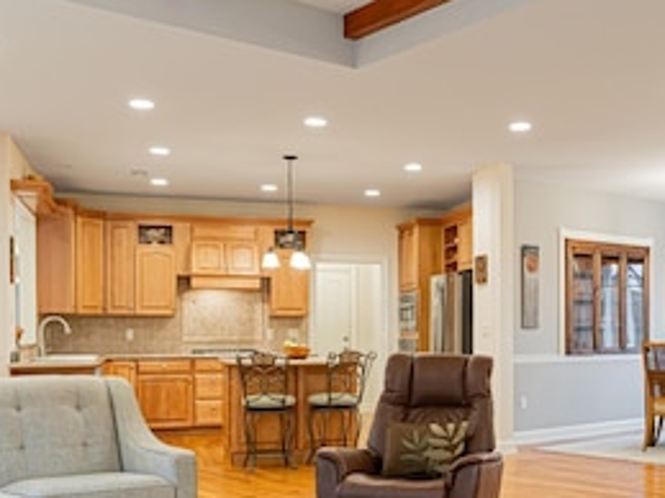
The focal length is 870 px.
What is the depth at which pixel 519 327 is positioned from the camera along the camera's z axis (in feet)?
27.3

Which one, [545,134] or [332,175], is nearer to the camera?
[545,134]

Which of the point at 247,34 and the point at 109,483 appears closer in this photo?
the point at 109,483

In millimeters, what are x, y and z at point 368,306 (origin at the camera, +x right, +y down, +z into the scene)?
(484, 752, 11159)

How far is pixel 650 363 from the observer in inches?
301

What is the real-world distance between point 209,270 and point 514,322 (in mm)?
3836

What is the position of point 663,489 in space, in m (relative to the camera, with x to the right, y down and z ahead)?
(2.30, 1.66, 5.66)

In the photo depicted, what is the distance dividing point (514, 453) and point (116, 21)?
16.3ft

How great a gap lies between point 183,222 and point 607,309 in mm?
4900

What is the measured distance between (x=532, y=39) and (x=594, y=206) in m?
4.91

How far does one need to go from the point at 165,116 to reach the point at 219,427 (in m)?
4.70

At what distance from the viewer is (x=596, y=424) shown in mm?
8968

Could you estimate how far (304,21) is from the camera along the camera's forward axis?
17.0 feet

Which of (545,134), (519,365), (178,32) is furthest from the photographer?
(519,365)

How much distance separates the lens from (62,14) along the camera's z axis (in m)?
4.63

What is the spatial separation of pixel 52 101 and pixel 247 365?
2364 millimetres

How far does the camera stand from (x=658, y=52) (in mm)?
4863

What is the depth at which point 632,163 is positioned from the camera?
796cm

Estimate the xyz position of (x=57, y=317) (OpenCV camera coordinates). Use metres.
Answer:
(-2.92, 0.78, 9.98)

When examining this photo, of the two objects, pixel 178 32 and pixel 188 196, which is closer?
pixel 178 32

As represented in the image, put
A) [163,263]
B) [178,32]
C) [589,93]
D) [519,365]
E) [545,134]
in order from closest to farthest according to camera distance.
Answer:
[178,32] → [589,93] → [545,134] → [519,365] → [163,263]

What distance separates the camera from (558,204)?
889 cm

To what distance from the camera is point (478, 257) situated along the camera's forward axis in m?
8.28
